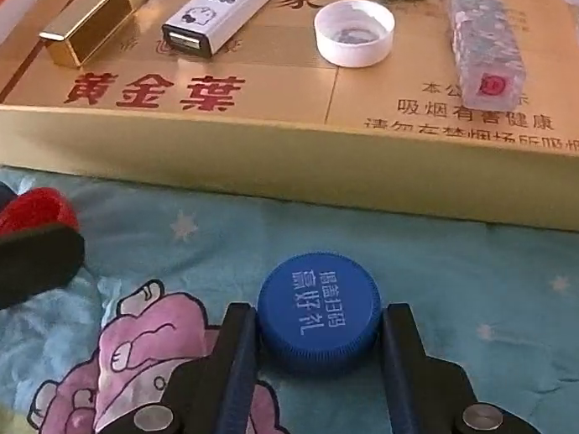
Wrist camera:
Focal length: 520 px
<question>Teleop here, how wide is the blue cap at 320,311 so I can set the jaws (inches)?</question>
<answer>1.1 in.</answer>
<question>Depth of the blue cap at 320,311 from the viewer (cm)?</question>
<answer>11.7 cm.</answer>
